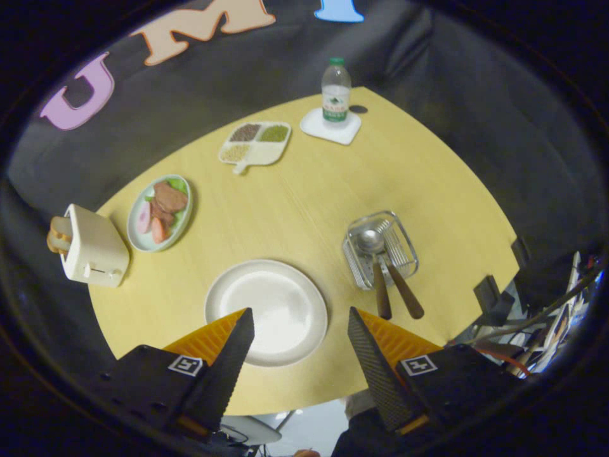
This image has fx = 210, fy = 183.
### Is the point at (432, 322) more remote from the camera than the point at (174, 106)?
Nope

### How much distance separates the camera from the point at (448, 300)? Give it in cm.
28.1 centimeters

### If I drew a straight line from the point at (247, 233) to the point at (332, 343), how long would it be? Give it in cm.
26.2 centimeters

### How far off is the point at (332, 343) from whoever took this picture? Give it in cm.
28.1 centimeters

### Is the point at (247, 233) nearer to the camera than the point at (228, 364), or the other way round?
The point at (228, 364)

